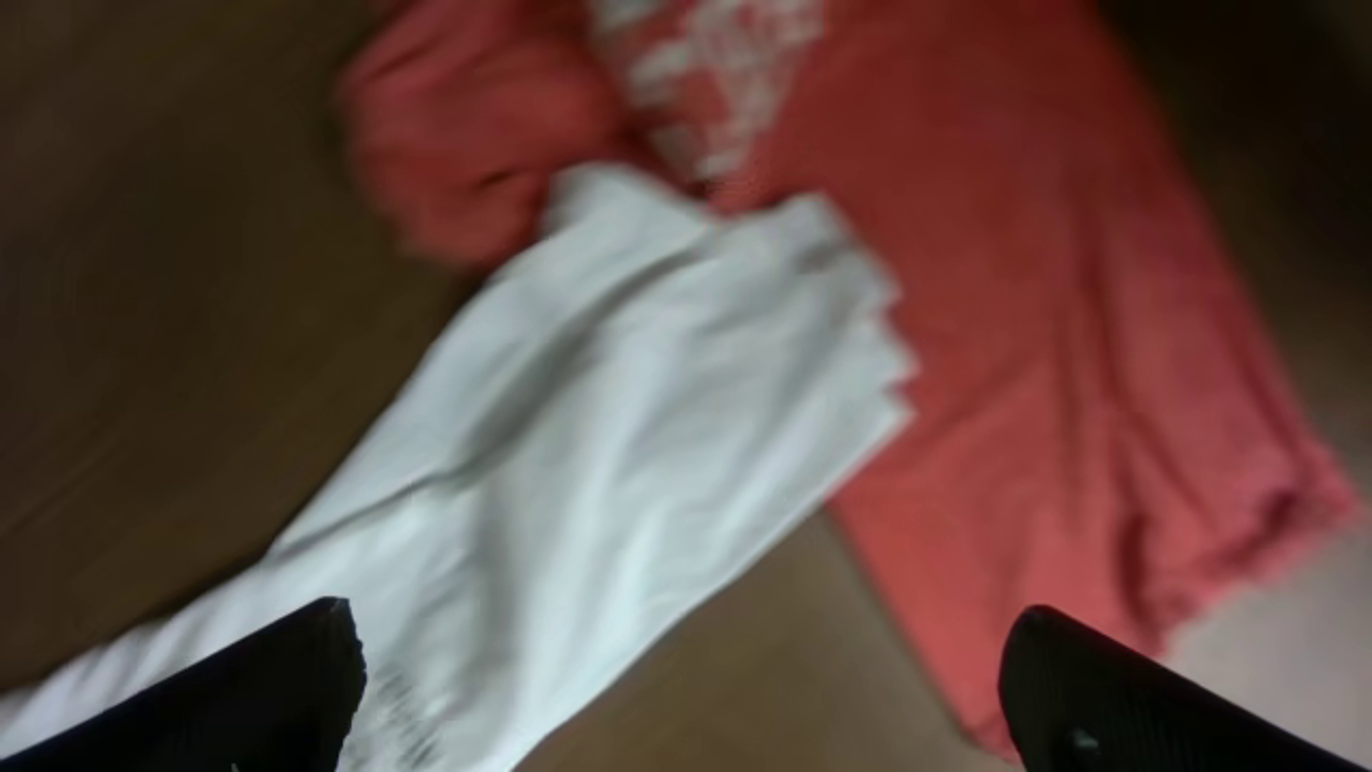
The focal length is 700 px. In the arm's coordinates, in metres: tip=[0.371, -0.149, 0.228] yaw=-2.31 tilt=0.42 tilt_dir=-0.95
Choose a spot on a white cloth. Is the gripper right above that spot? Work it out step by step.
White cloth: at (646, 404)
Where the gripper would land: (636, 456)
Offset right in the picture ≈ 0.004 m
Offset up in the picture ≈ 0.022 m
Picture right, in the arm's axes = (cos(yaw), sin(yaw)) = (cos(-2.31), sin(-2.31)) = (-0.674, -0.739)
Picture up, in the arm's axes = (-sin(yaw), cos(yaw)) = (0.739, -0.674)
Move = offset right × picture right + offset up × picture up = 0.004 × (-0.674, -0.739) + 0.022 × (0.739, -0.674) = (0.014, -0.018) m
Target = tip + move = (0.371, -0.149) + (0.014, -0.018) = (0.385, -0.167) m
Distance to move = √(0.014² + (-0.018)²) = 0.023 m
Lined up (within 0.02 m)? 0.023 ≥ 0.02, so no
